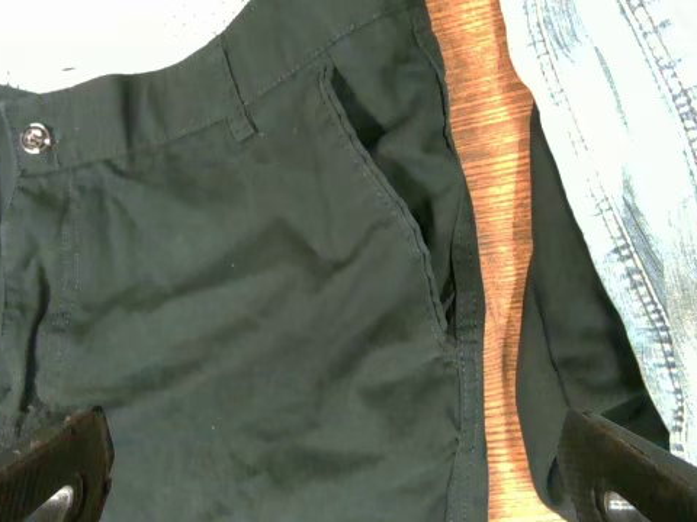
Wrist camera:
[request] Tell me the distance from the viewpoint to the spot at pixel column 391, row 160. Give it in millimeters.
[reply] 221
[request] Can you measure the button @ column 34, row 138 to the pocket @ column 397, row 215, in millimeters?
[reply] 199
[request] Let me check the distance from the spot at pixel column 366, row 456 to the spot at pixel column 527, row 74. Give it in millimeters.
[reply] 191
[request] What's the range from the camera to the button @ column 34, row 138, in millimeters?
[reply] 250
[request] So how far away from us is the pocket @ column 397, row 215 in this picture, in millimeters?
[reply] 223
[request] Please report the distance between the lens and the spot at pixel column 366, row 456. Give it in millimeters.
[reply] 232
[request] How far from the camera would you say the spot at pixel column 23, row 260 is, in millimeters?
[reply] 260
